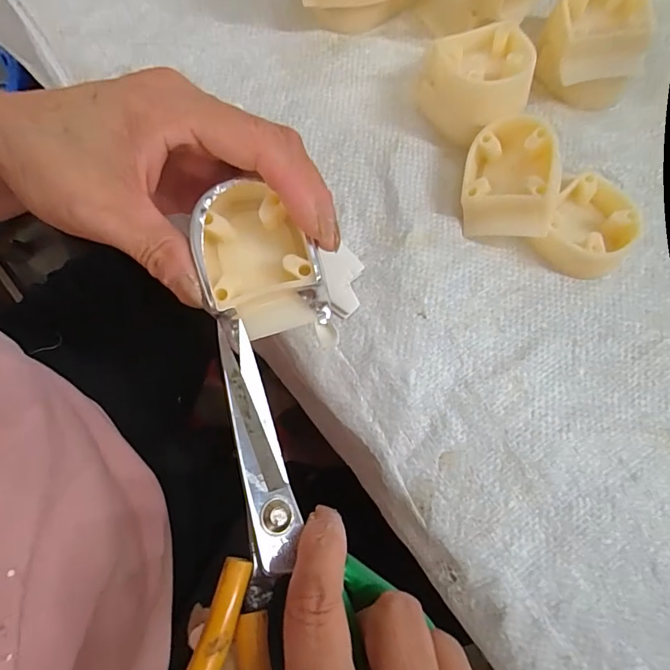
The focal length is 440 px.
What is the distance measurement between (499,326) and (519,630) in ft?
0.490

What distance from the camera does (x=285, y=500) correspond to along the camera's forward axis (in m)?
0.163

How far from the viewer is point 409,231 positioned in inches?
9.87

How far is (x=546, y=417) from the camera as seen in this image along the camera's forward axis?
0.231 meters

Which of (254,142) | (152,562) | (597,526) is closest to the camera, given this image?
(254,142)

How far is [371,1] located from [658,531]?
13.04 inches

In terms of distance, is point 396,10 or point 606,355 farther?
point 396,10

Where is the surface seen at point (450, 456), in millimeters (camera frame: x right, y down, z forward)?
(60, 63, 228)

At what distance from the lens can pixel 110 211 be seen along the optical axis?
0.526 ft

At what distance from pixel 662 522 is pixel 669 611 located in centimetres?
4.0

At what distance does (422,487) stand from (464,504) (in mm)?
22

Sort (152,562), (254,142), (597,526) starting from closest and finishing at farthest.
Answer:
1. (254,142)
2. (597,526)
3. (152,562)

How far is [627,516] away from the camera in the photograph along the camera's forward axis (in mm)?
221

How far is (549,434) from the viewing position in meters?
0.229

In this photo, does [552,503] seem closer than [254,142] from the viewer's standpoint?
No

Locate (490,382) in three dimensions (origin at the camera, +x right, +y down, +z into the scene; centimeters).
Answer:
(8.3, 2.6, 23.6)

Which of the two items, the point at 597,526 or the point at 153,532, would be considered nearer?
the point at 597,526

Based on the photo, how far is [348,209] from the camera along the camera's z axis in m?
0.259

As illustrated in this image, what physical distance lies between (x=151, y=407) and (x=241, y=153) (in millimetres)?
309

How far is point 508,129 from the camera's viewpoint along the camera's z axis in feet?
0.795

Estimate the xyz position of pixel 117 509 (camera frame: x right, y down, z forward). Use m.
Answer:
(-0.117, 0.094, 0.238)

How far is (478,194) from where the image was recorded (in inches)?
9.51

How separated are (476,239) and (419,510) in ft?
0.495
